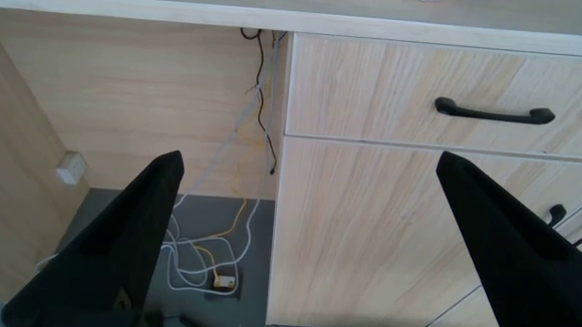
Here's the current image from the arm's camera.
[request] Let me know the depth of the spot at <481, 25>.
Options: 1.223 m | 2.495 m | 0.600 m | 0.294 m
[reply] 0.294 m
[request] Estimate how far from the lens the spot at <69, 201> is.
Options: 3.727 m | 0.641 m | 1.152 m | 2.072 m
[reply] 1.152 m
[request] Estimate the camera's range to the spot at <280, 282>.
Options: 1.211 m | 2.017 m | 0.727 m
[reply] 0.727 m
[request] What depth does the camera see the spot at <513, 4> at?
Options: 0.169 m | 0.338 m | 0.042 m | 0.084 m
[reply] 0.338 m
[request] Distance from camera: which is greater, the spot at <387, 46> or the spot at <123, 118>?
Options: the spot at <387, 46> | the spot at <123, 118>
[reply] the spot at <123, 118>
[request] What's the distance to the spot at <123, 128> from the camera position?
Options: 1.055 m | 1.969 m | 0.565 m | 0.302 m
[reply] 1.055 m
